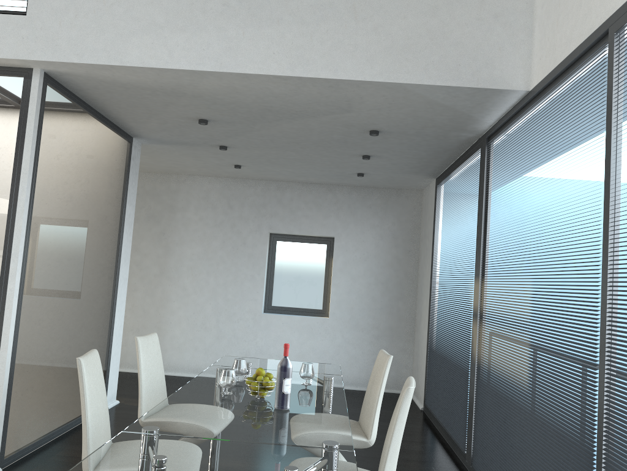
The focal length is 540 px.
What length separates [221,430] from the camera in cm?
229

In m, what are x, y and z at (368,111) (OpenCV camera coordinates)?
(0.42, -0.94, 4.13)

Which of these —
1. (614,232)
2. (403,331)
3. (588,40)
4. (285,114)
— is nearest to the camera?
(614,232)

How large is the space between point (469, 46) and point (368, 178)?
328cm

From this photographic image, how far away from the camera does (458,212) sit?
208 inches

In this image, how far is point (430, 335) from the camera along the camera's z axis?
6.11 meters

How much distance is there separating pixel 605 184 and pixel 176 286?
232 inches

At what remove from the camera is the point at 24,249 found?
3.69 m

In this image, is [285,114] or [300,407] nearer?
[300,407]

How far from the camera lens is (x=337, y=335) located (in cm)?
723

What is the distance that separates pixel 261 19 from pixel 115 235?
271 centimetres

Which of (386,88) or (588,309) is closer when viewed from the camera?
(588,309)

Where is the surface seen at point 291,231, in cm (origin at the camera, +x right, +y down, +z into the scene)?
(-29, -5, 736)

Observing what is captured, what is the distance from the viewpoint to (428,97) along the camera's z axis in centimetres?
373

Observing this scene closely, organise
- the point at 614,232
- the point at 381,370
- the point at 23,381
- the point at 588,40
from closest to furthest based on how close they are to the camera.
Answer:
the point at 614,232
the point at 588,40
the point at 381,370
the point at 23,381

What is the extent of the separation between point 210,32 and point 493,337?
287 centimetres

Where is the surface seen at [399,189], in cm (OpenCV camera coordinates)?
(116, -63, 735)

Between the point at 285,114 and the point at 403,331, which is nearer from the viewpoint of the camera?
the point at 285,114

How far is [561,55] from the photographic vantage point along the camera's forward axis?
3019mm

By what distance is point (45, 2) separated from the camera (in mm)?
3607

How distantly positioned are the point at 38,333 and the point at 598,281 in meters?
3.65

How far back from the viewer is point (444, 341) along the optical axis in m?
5.39

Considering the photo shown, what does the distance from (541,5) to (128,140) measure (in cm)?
386
